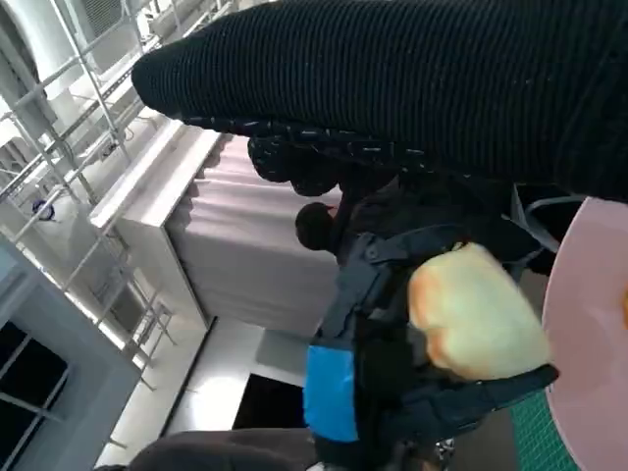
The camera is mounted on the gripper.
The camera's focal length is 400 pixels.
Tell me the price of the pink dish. I can't tell its price from the photo.
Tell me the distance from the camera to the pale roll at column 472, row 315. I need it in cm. about 14.8 centimetres
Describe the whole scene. A black robotic gripper holds a soft-looking, pale yellow piece of food with browned patches, next to the edge of a pink dish. A large black ribbed shape stretches across the top, and a bright blue patch shows on the dark equipment below. White wire racks and pale panels fill the left side.
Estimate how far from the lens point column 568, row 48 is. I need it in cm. about 7.4 centimetres
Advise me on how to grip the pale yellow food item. Gently, without squashing it.
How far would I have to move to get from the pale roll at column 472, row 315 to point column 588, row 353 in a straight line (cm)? about 16.2 centimetres
